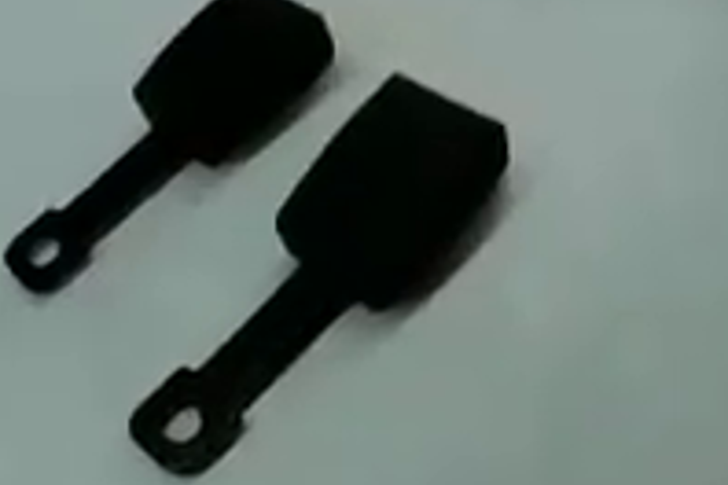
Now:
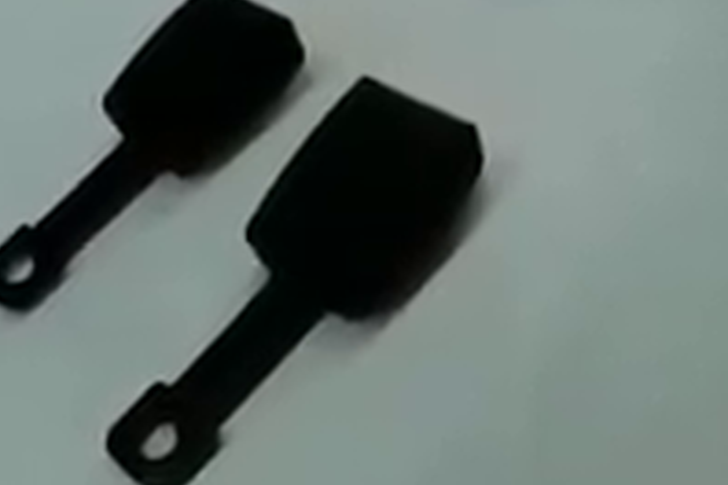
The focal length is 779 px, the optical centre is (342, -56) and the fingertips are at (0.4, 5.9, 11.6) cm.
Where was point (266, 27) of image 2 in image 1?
[298, 22]
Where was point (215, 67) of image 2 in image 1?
[245, 60]
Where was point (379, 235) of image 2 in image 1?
[406, 228]
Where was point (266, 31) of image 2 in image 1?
[298, 26]
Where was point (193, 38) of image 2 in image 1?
[224, 31]
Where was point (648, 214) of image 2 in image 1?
[666, 219]
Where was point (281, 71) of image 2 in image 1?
[311, 66]
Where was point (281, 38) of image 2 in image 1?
[312, 33]
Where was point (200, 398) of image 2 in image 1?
[224, 384]
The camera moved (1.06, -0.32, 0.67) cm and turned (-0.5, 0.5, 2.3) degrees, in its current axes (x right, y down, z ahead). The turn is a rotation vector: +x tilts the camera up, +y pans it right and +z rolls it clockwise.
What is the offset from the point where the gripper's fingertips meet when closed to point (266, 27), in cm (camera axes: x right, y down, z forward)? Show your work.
In image 1: (298, 22)
Lens distortion: small
Without the rotation = (298, 22) rotated by (0.5, -0.5, -2.3) degrees = (294, 17)
Parallax in x = 294 - 266 = 28 px
Pixels from centre = 294 - 342 = -48 px
Depth = (focal length * move right - pixels from centre * move ahead) / parallax = (779 * 1.06 - (-48) * 0.67) / 28 = (825.74 - (-32.16)) / 28 = 857.9 / 28 = 30.6 cm
Right of the camera = (x - centre x) * depth / focal length = (266 - 342) * 30.6 / 779 = -3.0 cm
Down from the camera = (y - centre y) * depth / focal length = (27 - (-56)) * 30.6 / 779 = 3.3 cm
From the fingertips = (right, down, depth) - fingertips = (-3.0, 3.3, 30.6) - (0.4, 5.9, 11.6) = (-3.4, -2.6, 19.0) cm
Is that point where the fingertips would close? no
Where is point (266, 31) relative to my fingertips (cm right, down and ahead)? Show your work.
In image 1: (298, 26)
Lens distortion: small
Without the rotation = (298, 26) rotated by (0.5, -0.5, -2.3) degrees = (294, 21)
Parallax in x = 294 - 266 = 28 px
Pixels from centre = 294 - 342 = -48 px
Depth = (focal length * move right - pixels from centre * move ahead) / parallax = (779 * 1.06 - (-48) * 0.67) / 28 = (825.74 - (-32.16)) / 28 = 857.9 / 28 = 30.6 cm
Right of the camera = (x - centre x) * depth / focal length = (266 - 342) * 30.6 / 779 = -3.0 cm
Down from the camera = (y - centre y) * depth / focal length = (31 - (-56)) * 30.6 / 779 = 3.4 cm
From the fingertips = (right, down, depth) - fingertips = (-3.0, 3.4, 30.6) - (0.4, 5.9, 11.6) = (-3.4, -2.5, 19.0) cm
Is that point where the fingertips would close? no
